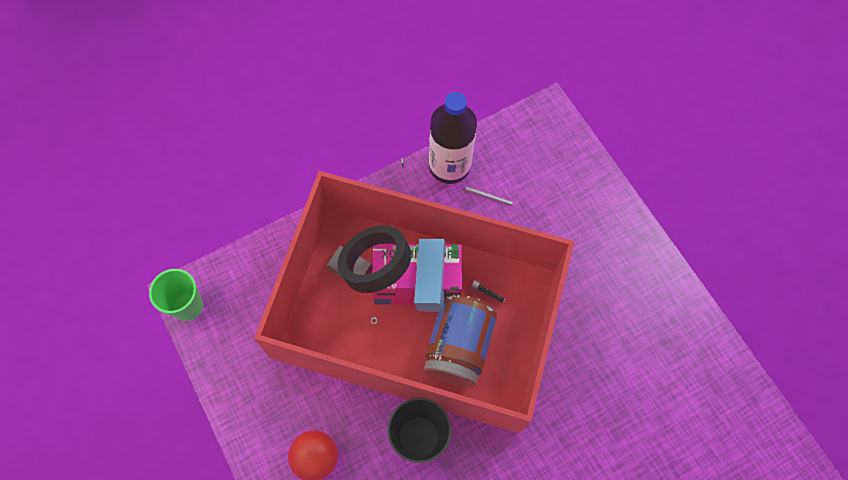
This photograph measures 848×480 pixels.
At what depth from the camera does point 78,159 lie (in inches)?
79.76

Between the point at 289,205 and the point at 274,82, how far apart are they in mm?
374

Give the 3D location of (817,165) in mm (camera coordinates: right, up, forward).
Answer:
(1044, 198, 2043)

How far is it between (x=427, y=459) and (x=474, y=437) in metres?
0.112

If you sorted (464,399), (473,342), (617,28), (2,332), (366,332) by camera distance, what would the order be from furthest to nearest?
(617,28) → (2,332) → (366,332) → (473,342) → (464,399)

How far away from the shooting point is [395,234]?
3.526ft

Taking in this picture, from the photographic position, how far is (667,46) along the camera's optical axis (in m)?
2.174

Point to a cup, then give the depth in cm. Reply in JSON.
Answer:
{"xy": [419, 430], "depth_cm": 109.8}

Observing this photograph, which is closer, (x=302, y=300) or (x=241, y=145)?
(x=302, y=300)

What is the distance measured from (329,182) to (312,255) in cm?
13.1

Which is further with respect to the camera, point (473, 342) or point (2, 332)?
point (2, 332)

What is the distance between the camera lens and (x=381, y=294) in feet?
3.668

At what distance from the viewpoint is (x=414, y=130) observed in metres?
2.068

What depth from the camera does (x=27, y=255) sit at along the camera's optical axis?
6.325 feet

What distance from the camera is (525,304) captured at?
1.169m

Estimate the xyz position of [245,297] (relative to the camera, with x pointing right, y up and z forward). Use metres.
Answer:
(-0.271, -0.087, 1.171)

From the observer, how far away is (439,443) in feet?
3.511

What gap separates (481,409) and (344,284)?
0.982ft
